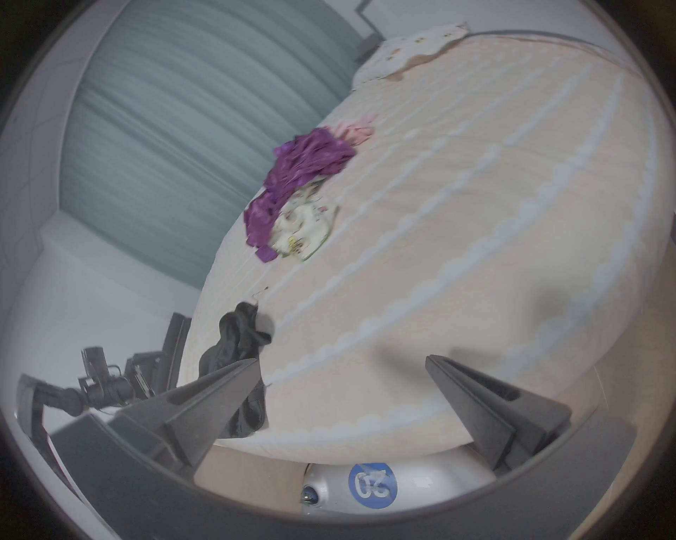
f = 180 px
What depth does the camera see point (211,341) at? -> Looks like 47.2 centimeters.
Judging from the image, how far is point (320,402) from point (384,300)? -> ~11.6 centimeters
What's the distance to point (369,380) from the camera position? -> The depth is 13.4 centimeters.
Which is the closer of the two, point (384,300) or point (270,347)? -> Point (384,300) sits closer.
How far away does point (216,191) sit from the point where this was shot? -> Point (216,191) sits about 143.2 centimeters away.
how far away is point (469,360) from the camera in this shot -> 9.4 centimeters from the camera.
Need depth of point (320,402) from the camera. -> Approximately 15.3 centimeters.
